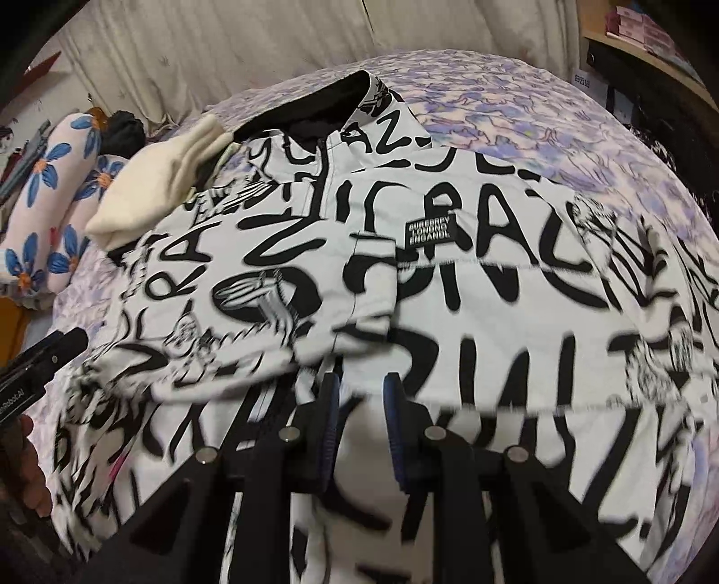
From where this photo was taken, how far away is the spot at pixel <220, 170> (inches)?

Approximately 16.4 inches.

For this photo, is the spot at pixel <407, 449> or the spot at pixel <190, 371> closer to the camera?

The spot at pixel <407, 449>.

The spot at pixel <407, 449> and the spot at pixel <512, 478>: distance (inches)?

Approximately 1.3 inches.

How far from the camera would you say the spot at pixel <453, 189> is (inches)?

Approximately 9.7 inches.

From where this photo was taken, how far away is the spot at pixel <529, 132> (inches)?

Approximately 11.5 inches.

